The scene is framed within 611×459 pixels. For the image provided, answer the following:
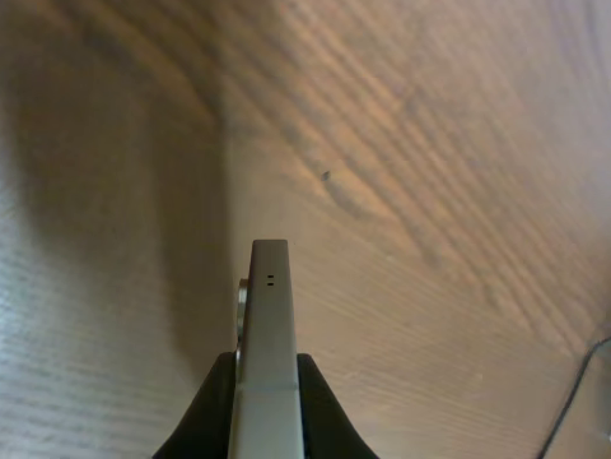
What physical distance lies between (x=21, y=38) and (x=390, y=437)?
0.304 m

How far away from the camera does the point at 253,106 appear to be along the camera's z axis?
18.4 centimetres

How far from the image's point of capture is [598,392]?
507 millimetres

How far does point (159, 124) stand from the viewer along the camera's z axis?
162 mm

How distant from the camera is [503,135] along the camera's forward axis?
0.297m

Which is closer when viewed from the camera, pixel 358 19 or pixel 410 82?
pixel 358 19

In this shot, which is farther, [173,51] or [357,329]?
[357,329]

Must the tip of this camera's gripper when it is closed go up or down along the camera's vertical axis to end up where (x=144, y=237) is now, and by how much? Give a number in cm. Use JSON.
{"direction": "up", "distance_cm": 3.0}

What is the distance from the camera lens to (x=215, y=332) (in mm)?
195

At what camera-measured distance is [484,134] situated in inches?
11.18

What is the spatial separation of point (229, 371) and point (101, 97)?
118mm

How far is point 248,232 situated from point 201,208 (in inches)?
1.05

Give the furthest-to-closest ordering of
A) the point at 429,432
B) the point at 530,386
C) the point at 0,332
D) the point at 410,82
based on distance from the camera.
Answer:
1. the point at 530,386
2. the point at 429,432
3. the point at 410,82
4. the point at 0,332

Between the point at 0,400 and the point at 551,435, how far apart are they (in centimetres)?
50.9

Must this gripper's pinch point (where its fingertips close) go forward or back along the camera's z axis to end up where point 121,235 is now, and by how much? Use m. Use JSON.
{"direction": "forward", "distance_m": 0.067}

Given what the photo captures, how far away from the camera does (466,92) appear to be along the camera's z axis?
0.265 metres

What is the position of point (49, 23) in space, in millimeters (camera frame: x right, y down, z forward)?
(-88, -70, 134)

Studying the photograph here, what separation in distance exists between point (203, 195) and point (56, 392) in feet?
0.325

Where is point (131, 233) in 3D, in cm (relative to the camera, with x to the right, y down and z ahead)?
(-7.1, 0.2, 16.4)

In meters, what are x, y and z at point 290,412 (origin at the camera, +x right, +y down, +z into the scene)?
(-0.002, 0.027, 0.061)

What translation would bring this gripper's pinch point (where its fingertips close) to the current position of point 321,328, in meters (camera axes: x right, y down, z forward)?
(0.016, 0.021, 0.138)

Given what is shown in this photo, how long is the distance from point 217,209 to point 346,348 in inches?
4.78

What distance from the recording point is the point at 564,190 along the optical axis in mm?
363

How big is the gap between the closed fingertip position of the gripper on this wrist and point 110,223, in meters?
0.101

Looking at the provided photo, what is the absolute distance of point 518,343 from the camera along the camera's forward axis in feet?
1.211

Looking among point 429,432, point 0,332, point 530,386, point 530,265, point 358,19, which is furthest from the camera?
point 530,386

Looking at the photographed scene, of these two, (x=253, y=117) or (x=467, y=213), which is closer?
(x=253, y=117)
